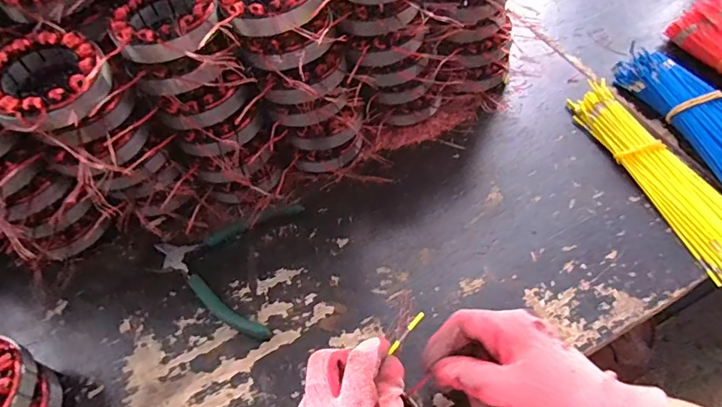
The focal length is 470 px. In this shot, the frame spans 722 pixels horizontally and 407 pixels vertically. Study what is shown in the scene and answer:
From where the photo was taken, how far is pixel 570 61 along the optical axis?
0.559 metres

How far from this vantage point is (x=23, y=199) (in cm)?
41.4

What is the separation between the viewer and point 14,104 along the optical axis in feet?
1.121

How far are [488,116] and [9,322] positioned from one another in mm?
522

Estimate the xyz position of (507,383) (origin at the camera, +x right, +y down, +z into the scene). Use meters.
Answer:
(0.096, 0.117, 0.305)

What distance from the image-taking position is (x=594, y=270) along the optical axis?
41.1 cm

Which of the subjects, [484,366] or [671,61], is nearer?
[484,366]

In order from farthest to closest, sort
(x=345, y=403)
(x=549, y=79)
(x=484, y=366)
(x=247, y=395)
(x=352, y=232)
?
1. (x=549, y=79)
2. (x=352, y=232)
3. (x=247, y=395)
4. (x=484, y=366)
5. (x=345, y=403)

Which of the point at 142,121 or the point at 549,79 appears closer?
the point at 142,121

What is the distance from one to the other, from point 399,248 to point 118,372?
0.266m

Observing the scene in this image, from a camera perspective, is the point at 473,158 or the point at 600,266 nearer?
the point at 600,266

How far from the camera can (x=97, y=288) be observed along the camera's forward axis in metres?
0.466

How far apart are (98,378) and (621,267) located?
46.2cm

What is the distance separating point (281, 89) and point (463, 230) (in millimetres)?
215

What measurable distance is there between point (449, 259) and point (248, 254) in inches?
7.71

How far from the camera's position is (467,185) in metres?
0.482

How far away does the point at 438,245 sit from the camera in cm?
44.8

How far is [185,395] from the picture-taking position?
0.395m

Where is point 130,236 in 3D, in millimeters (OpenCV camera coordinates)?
(-232, 34, 486)

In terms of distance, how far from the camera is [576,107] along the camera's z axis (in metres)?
0.508

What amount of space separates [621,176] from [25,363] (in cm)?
54.4

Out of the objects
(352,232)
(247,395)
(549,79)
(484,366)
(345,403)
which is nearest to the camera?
(345,403)

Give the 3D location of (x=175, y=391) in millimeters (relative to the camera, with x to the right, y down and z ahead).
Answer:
(-152, 155, 398)
